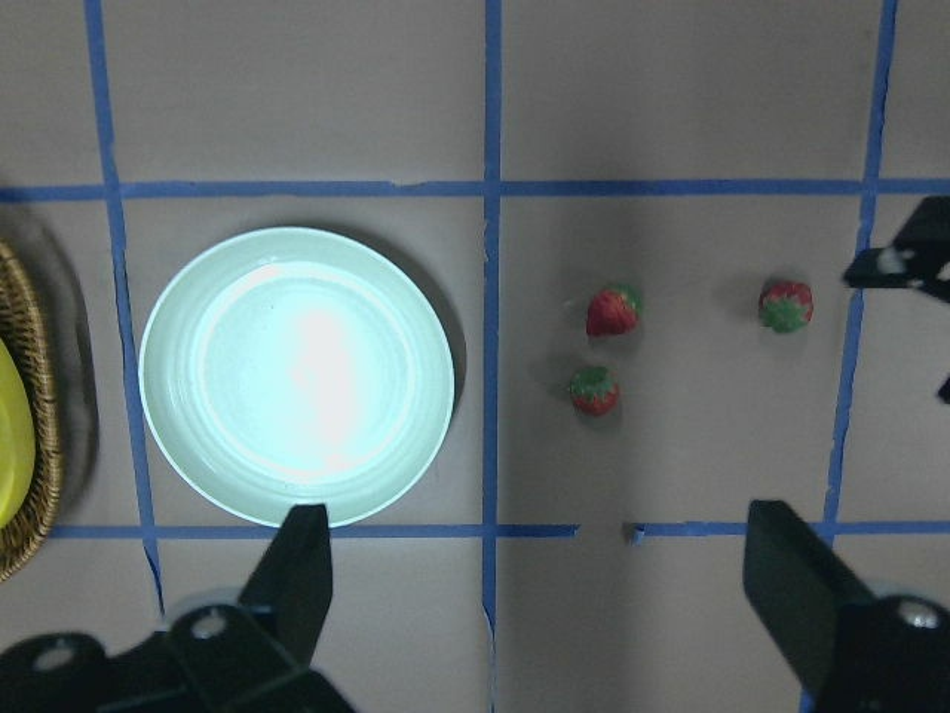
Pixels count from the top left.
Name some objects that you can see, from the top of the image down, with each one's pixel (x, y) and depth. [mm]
1. red strawberry: [784, 306]; 425 mm
2. red strawberry: [615, 309]; 431 mm
3. brown wicker basket: [24, 331]; 440 mm
4. white plate: [281, 369]; 453 mm
5. red strawberry: [594, 391]; 439 mm
6. yellow fruit: [17, 425]; 425 mm

